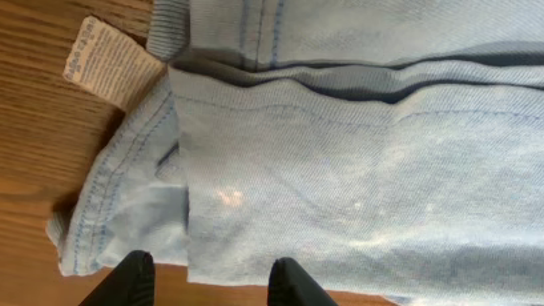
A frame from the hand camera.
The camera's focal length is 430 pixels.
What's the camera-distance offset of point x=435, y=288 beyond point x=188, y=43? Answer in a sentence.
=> The camera's distance to point x=435, y=288 is greater than its distance to point x=188, y=43 by 7.6 centimetres.
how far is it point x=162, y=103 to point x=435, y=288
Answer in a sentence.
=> Point x=162, y=103 and point x=435, y=288 are 14.5 centimetres apart.
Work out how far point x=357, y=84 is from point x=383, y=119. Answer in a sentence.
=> Point x=357, y=84 and point x=383, y=119 sit about 1.5 centimetres from each other.
